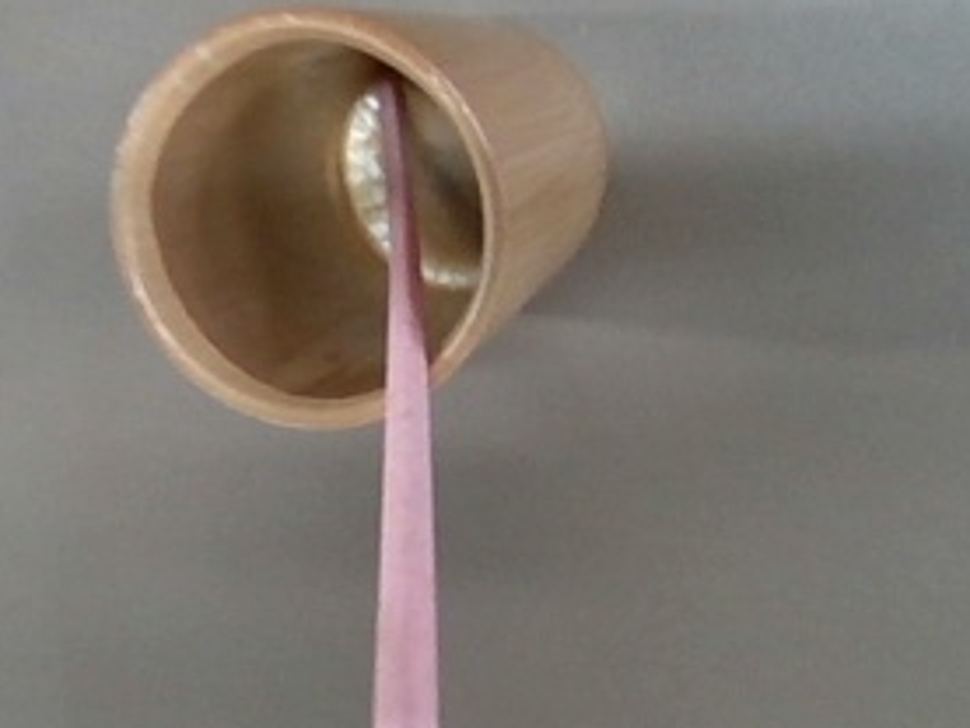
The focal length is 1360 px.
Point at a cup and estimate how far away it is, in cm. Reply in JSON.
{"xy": [246, 190], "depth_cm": 32.0}
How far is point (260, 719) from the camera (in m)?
0.434
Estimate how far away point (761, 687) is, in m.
0.374
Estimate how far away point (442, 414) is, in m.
0.393
